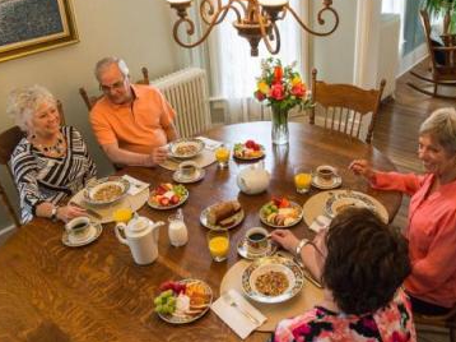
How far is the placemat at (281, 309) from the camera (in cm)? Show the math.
Endpoints: (239, 260), (294, 315)
True span ≈ 25.5 cm
Span in pixels = √((294 − 239)² + (315 − 260)²) = 78 px
Focal length ≈ 450 px
Distance = focal length × true span ÷ span in pixels = 450 × 25.5 ÷ 78 = 147.1 cm
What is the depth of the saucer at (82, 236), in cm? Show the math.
Endpoints: (61, 240), (102, 230)
True span ≈ 16.8 cm
Span in pixels = √((102 − 61)² + (240 − 230)²) = 42 px
Distance = focal length × true span ÷ span in pixels = 450 × 16.8 ÷ 42 = 180.0 cm
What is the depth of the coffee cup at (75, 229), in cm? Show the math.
Endpoints: (64, 228), (88, 228)
True span ≈ 9.8 cm
Span in pixels = 88 − 64 = 24 px
Distance = focal length × true span ÷ span in pixels = 450 × 9.8 ÷ 24 = 183.8 cm
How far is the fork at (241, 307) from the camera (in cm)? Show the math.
Endpoints: (226, 291), (262, 324)
True span ≈ 15.5 cm
Span in pixels = √((262 − 226)² + (324 − 291)²) = 49 px
Distance = focal length × true span ÷ span in pixels = 450 × 15.5 ÷ 49 = 142.3 cm
